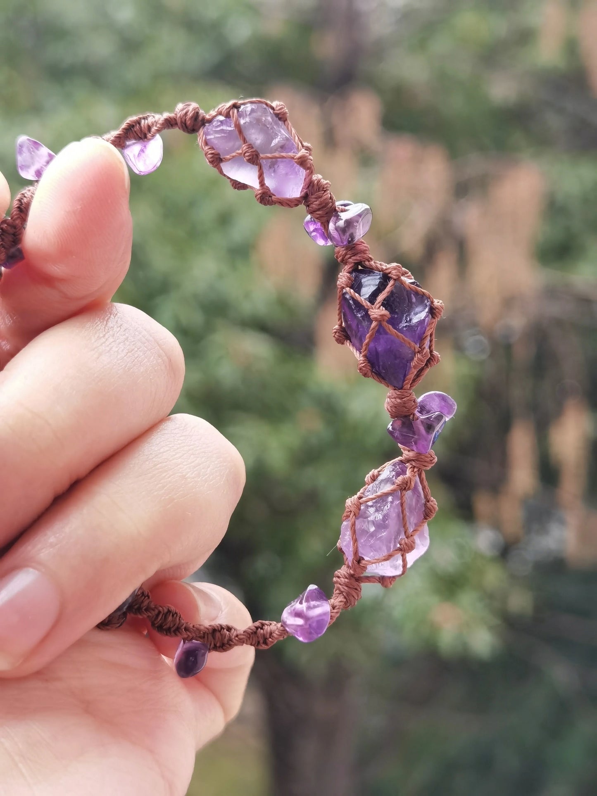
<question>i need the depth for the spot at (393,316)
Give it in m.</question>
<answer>Maybe 0.170 metres.</answer>
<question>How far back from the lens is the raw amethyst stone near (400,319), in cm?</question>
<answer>That's 17.0 centimetres.</answer>
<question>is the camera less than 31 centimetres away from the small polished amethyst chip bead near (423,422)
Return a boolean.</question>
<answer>true</answer>
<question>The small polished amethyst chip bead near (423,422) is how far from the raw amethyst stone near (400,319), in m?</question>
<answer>It comes to 0.017 metres.</answer>
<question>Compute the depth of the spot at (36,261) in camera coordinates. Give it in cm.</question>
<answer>Somewhere near 17.1 centimetres.</answer>
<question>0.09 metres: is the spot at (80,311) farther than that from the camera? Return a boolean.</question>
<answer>true</answer>
